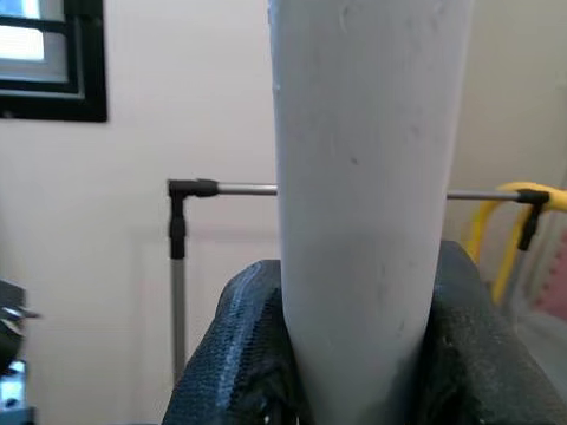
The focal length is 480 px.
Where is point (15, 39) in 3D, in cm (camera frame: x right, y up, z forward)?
(-40.3, 26.1, 72.4)

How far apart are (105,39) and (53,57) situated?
85 millimetres

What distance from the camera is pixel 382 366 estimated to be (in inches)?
2.62

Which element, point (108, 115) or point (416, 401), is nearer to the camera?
point (416, 401)

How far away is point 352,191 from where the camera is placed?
0.191ft

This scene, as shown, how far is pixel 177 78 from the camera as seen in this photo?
785mm

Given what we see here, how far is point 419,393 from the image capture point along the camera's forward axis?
0.222ft

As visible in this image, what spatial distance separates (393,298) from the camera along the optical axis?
0.063 meters

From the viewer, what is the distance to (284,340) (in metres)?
0.069

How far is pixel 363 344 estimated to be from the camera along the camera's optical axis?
6.5 cm

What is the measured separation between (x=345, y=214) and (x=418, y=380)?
0.030 meters

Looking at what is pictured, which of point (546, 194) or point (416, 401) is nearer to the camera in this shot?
point (416, 401)

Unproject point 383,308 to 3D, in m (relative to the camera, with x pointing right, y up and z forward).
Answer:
(0.013, -0.013, 0.063)

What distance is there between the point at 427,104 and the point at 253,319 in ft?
0.123

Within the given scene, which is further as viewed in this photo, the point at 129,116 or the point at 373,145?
the point at 129,116

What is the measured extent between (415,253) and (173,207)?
662mm

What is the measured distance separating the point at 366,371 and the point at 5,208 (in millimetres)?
833

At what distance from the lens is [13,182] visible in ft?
2.494

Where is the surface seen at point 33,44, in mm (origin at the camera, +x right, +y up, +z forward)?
(-380, 256, 732)

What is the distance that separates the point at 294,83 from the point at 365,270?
0.082 ft

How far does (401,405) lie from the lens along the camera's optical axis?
0.072 metres
